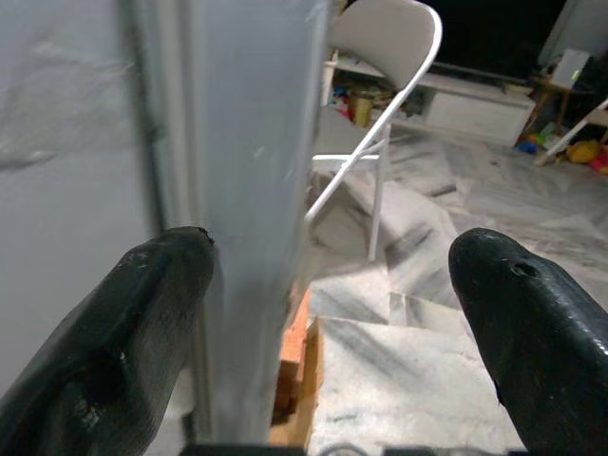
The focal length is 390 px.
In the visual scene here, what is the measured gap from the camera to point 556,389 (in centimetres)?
6.4

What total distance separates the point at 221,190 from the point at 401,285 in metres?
1.158

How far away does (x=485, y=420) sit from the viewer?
2.992 ft

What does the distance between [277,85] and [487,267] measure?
0.065 metres

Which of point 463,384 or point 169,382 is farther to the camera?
point 463,384

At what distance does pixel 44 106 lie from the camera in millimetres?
83

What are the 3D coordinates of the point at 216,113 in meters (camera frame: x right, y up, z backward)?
(-0.022, 0.028, -0.092)

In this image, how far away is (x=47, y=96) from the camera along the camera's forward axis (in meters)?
0.082

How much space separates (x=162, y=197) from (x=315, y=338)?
0.893 metres

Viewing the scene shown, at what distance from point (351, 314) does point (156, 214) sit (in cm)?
100.9

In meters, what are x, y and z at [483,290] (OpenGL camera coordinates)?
(0.039, -0.014, -0.086)

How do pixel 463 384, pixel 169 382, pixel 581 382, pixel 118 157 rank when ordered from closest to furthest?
1. pixel 581 382
2. pixel 169 382
3. pixel 118 157
4. pixel 463 384

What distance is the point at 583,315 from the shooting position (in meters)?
0.063

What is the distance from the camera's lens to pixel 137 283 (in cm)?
6.8

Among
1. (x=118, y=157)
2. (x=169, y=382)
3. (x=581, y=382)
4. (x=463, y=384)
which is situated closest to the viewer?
(x=581, y=382)

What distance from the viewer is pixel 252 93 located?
0.303 ft

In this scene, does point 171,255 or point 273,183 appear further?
point 273,183

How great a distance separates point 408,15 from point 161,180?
1.034m

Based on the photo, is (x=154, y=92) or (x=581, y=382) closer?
(x=581, y=382)

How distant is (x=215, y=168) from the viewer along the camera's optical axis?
0.098 m

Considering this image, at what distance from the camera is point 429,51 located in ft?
2.839

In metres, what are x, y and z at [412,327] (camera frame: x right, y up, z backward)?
(0.296, -0.276, -1.082)
